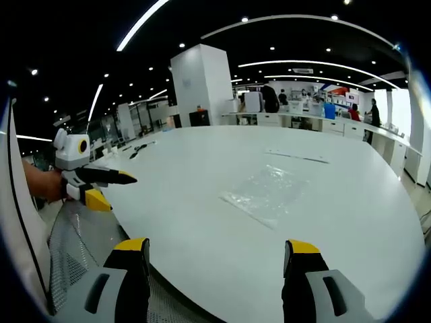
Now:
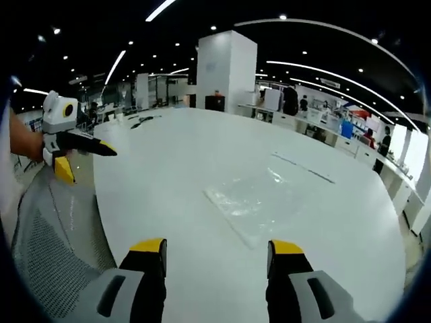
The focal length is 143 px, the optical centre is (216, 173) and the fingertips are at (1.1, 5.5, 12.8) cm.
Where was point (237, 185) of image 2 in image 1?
[244, 184]
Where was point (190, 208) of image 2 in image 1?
[214, 212]
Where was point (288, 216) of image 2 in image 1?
[295, 199]
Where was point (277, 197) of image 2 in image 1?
[282, 187]
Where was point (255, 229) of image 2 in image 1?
[272, 214]
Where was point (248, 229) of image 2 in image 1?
[266, 215]
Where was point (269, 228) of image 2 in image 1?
[283, 211]
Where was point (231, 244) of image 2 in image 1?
[257, 230]
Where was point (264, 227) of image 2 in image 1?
[279, 212]
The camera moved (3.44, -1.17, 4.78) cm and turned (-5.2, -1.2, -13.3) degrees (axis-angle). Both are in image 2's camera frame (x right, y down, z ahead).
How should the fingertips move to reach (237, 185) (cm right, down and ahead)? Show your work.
Same point in image 1: (244, 184)
Lens distortion: small
With the camera's turn undone = (244, 184) rotated by (5.2, 1.2, 13.3) degrees = (245, 178)
Disparity in x = 245 - 237 = 8 px, too small to triangulate
Depth by eye ≈ 34.5 cm
Right of the camera = (x - centre x) × depth / focal length = (237 - 216) × 34.5 / 143 = 5.1 cm
Down from the camera = (y - centre y) × depth / focal length = (185 - 173) × 34.5 / 143 = 2.9 cm
From the fingertips = (right, down, depth) - fingertips = (5.1, 2.9, 34.5) - (1.1, 5.5, 12.8) = (4.0, -2.6, 21.7) cm
Would the fingertips close on that exact spot? no
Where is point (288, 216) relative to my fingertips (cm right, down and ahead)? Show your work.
Same point in image 1: (295, 199)
Lens distortion: too large to triangulate
Depth by eye ≈ 26.1 cm
Right of the camera ≈ 15.1 cm
Down from the camera ≈ 8.9 cm
From the fingertips = (right, down, depth) - fingertips = (15.1, 8.9, 26.1) - (1.1, 5.5, 12.8) = (14.0, 3.4, 13.3) cm
Would the fingertips close on that exact spot? no
